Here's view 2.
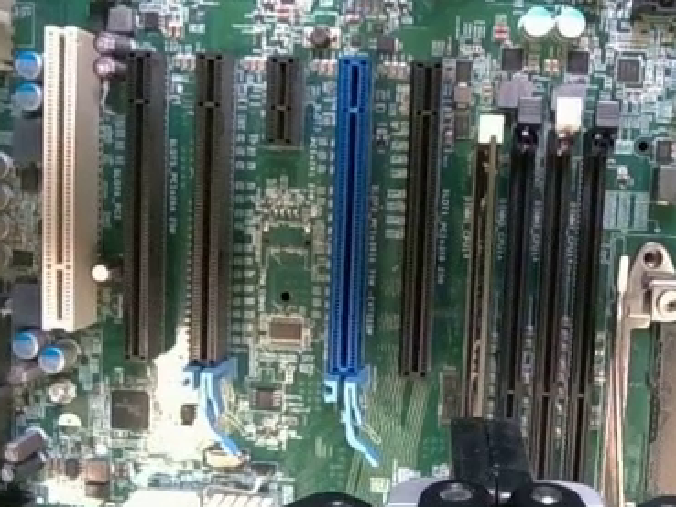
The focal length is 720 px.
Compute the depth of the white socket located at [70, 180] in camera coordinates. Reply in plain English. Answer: In camera coordinates, the white socket located at [70, 180] has a depth of 20.9 centimetres.
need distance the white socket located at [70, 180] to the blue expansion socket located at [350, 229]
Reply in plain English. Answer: The white socket located at [70, 180] and the blue expansion socket located at [350, 229] sit about 7.9 centimetres from each other.
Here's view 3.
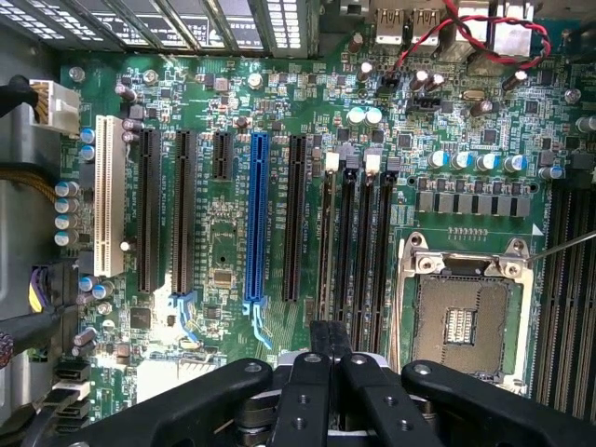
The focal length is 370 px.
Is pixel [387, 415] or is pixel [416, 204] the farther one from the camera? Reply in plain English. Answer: Comparing pixel [387, 415] with pixel [416, 204], the object at greater depth is pixel [416, 204].
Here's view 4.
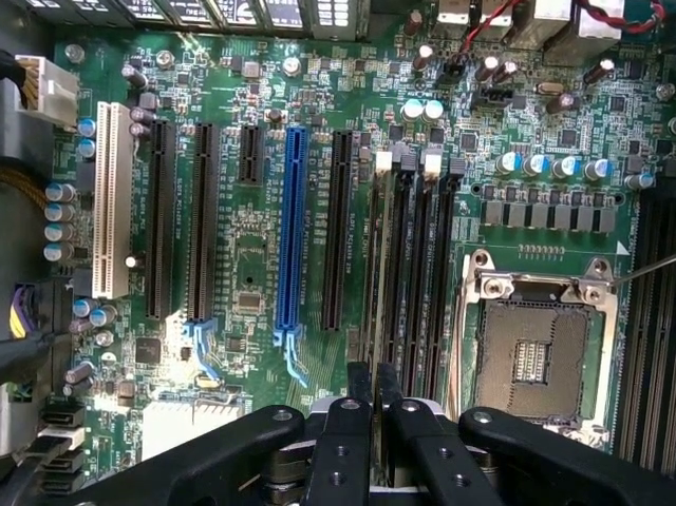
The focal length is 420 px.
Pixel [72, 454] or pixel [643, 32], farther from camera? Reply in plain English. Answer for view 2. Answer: Of pixel [72, 454] and pixel [643, 32], the one sitting further away is pixel [72, 454].
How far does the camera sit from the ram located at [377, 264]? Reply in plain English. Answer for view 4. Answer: Relative to the camera, the ram located at [377, 264] sits at a depth of 19.1 centimetres.
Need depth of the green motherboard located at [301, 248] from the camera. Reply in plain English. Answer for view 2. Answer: The z-distance from the camera to the green motherboard located at [301, 248] is 21.6 centimetres.
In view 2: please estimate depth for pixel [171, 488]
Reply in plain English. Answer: In camera coordinates, pixel [171, 488] has a depth of 22.9 centimetres.
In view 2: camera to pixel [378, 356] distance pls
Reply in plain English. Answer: The estimated depth of pixel [378, 356] from the camera is 21.5 centimetres.
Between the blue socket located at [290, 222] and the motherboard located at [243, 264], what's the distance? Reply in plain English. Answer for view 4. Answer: Measured in 3D, the distance from the blue socket located at [290, 222] to the motherboard located at [243, 264] is 3.2 centimetres.
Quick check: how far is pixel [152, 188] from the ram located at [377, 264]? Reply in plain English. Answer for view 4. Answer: distance from pixel [152, 188] to the ram located at [377, 264] is roughly 10.5 centimetres
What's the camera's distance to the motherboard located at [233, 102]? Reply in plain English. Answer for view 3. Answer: The camera is separated from the motherboard located at [233, 102] by 20.0 centimetres.
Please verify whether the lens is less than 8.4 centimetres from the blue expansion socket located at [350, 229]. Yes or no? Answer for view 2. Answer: No
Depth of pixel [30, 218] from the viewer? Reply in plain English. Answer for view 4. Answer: In camera coordinates, pixel [30, 218] has a depth of 18.8 centimetres.
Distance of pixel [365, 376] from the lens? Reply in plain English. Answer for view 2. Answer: Pixel [365, 376] appears at a camera distance of 21.2 centimetres.
